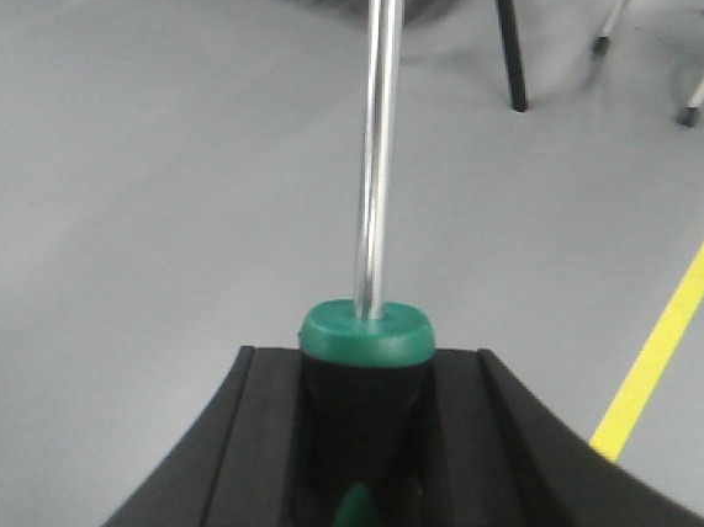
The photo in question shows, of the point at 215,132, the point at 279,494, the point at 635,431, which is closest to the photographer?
the point at 279,494

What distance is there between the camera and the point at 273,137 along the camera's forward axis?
1904 mm

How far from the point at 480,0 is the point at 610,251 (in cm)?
130.7

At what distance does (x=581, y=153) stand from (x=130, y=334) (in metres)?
1.32

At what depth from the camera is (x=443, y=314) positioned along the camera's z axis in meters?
1.44

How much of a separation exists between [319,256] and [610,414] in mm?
764

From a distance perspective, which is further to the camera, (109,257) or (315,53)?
(315,53)

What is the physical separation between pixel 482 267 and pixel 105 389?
91.6 cm

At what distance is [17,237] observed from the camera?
1691 millimetres

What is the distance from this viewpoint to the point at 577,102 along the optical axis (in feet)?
6.28

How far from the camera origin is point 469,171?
1.74 meters

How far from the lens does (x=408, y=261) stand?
1546 mm

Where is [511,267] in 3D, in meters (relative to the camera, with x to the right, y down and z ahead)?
(0.396, 0.011, 1.516)

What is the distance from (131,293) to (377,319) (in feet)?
5.07

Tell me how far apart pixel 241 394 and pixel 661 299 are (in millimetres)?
1528

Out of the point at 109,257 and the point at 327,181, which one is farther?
the point at 327,181

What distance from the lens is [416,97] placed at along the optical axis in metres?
1.98

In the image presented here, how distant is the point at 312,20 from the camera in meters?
2.33

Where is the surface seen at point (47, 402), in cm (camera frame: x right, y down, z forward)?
(-65.9, 29.9, 137.2)

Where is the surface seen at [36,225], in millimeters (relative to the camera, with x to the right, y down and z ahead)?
(-867, -105, 1714)

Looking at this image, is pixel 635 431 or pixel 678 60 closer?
pixel 635 431

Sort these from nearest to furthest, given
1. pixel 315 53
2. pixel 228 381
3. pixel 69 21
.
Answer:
pixel 228 381, pixel 315 53, pixel 69 21

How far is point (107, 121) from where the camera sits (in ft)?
6.55
